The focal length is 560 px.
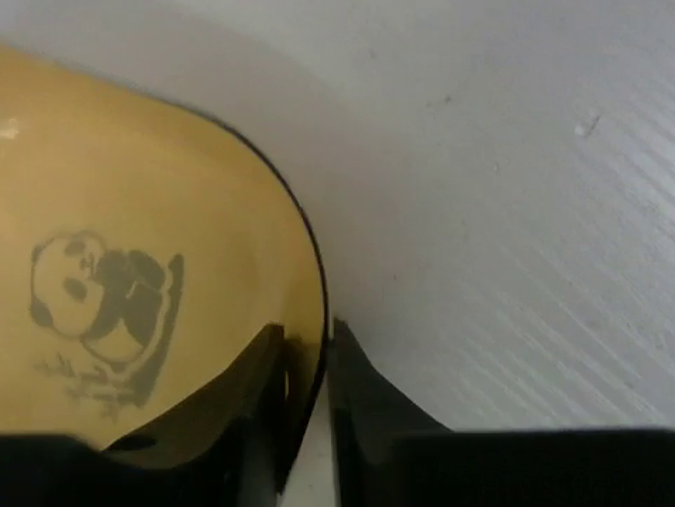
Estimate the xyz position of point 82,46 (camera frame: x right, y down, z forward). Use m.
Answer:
(-0.079, -0.064, 0.172)

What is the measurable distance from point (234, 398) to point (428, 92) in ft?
0.30

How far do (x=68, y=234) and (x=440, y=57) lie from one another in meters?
0.11

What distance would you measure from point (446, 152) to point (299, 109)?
4.1 cm

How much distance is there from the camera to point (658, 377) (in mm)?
129

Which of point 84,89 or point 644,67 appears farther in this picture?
point 84,89

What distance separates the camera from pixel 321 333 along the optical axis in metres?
0.14

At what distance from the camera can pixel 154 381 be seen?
6.20 inches

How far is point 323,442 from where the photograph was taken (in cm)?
15.5

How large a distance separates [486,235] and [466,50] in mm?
46

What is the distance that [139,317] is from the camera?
6.16 inches

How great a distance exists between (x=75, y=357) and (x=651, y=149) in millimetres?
162

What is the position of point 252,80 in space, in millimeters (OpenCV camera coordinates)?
(-24, -48, 155)

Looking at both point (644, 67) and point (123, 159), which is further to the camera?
point (123, 159)

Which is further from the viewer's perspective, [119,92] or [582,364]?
[119,92]

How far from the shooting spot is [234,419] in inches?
3.21

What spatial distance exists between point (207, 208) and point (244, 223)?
0.01 metres

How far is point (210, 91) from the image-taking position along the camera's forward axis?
160 millimetres

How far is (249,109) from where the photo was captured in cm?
15.6

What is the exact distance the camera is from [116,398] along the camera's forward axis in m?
0.16

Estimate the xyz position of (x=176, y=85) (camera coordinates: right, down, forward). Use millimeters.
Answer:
(-47, -49, 163)
